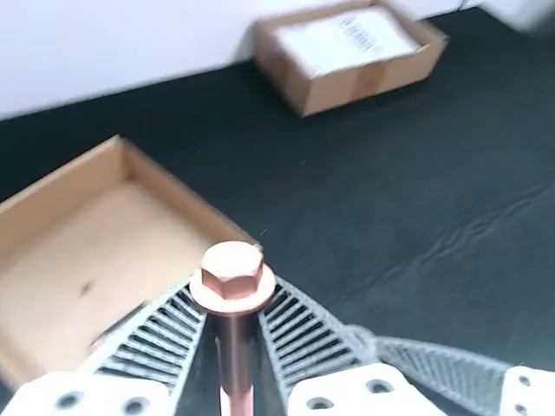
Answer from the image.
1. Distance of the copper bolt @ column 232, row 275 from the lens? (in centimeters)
About 10.3 cm.
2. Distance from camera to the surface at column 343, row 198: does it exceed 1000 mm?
no
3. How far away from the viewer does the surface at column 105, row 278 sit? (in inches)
Looks like 14.5 in.
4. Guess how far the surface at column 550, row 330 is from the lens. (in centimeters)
Looks like 37.7 cm.
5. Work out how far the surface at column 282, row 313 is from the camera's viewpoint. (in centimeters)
About 10.0 cm from the camera.
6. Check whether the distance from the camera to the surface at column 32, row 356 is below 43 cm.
yes
